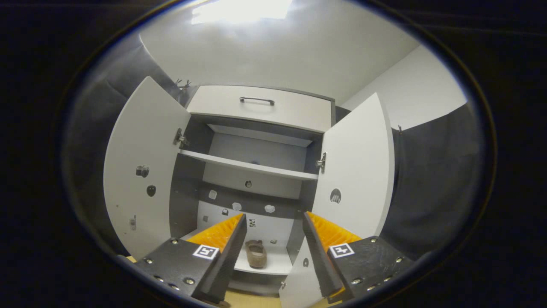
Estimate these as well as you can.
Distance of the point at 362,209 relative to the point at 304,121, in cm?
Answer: About 33.6 centimetres.
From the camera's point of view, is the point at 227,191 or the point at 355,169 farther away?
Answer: The point at 227,191.
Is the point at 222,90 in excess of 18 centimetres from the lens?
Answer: Yes.
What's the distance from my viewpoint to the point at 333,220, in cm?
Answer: About 24.5 centimetres.
